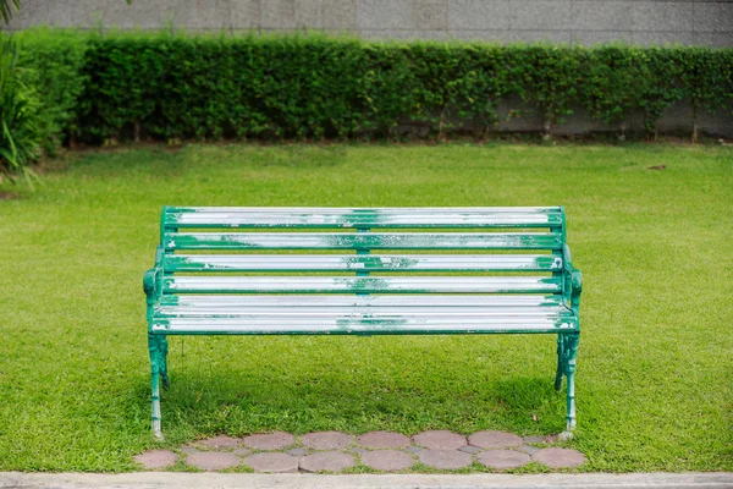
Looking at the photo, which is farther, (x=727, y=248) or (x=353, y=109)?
(x=353, y=109)

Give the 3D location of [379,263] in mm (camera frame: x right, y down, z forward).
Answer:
(71, 105, 5492)

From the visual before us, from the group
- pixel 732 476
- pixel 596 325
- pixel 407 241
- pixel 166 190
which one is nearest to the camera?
pixel 732 476

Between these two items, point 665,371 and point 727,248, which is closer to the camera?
point 665,371

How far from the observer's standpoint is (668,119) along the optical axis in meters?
15.5

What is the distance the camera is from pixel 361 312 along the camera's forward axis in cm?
522

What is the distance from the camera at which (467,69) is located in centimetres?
1441

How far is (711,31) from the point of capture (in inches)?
629

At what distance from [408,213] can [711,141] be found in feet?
36.4

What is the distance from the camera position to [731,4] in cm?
1595

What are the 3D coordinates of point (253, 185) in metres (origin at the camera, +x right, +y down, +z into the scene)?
(-1.35, -0.71, 11.81)

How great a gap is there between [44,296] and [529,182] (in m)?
6.45

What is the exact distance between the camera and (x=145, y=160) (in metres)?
13.3

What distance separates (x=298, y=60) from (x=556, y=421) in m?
9.71

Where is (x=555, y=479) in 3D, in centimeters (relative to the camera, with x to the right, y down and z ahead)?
(86, 107, 451)

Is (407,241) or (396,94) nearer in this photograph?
(407,241)

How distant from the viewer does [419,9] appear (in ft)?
50.9

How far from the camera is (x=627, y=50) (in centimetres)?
1456

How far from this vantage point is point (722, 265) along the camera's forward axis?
835cm

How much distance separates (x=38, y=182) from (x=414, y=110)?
5.44m

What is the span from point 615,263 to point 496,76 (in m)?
6.55

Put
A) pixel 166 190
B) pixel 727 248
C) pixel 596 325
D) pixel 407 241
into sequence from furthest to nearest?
pixel 166 190, pixel 727 248, pixel 596 325, pixel 407 241

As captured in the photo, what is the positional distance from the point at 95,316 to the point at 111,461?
2.48 m
